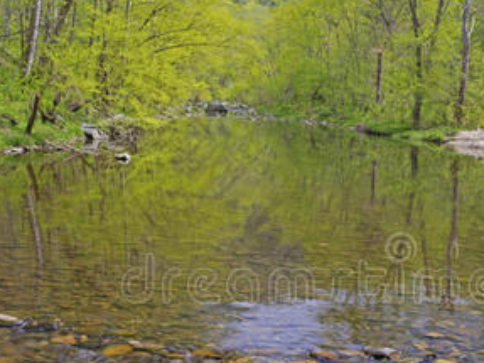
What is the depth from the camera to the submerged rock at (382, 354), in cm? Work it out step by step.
Edges: (364, 353), (397, 353)
Actual span parallel to the image plane: about 31.0 cm
Span in the image = 397 - 364 = 33 px
Focal length: about 610 px
Depth = focal length * actual span / span in the image = 610 * 31.0 / 33 = 573.0 cm
